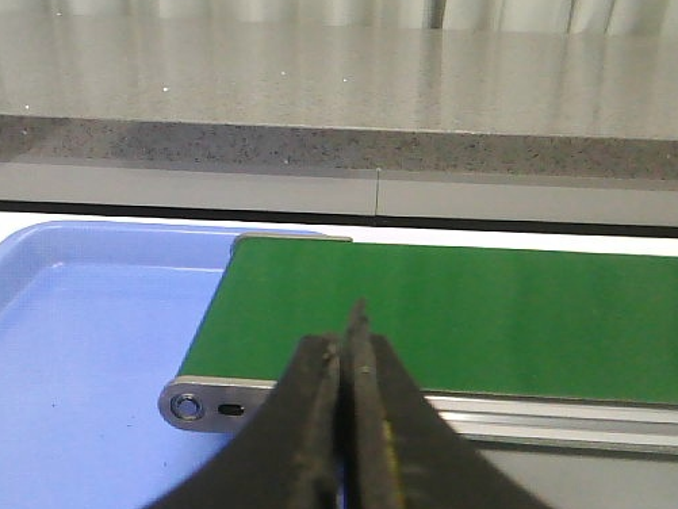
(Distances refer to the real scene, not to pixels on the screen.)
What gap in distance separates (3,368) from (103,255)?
13.9cm

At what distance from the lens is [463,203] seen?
62.0cm

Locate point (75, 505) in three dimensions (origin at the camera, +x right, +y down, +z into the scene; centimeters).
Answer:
(-12.6, 12.0, 32.7)

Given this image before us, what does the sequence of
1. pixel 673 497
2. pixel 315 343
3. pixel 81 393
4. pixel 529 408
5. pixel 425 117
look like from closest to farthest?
1. pixel 315 343
2. pixel 529 408
3. pixel 673 497
4. pixel 81 393
5. pixel 425 117

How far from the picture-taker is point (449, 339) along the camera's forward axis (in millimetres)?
344

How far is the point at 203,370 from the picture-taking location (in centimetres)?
31.4

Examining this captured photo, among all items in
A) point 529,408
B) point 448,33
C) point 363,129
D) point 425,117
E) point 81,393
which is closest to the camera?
point 529,408

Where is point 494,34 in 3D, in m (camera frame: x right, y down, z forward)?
(0.258, -0.365, 1.089)

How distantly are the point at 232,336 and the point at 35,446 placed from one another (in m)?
0.123

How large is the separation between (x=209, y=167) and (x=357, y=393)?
21.06 inches

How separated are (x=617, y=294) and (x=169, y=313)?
298 mm

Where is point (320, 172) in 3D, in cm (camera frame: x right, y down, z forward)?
(-1.8, -7.6, 61.0)

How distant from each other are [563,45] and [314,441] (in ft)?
3.410

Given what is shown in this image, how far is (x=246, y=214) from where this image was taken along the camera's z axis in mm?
639

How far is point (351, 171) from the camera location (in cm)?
60.8

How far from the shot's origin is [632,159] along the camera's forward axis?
58.0 cm

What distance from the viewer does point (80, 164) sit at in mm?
615

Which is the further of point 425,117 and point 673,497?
point 425,117

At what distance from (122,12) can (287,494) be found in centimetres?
120.9

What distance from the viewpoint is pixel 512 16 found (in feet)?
3.652

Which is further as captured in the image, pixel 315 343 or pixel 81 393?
pixel 81 393

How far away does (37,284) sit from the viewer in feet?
1.670
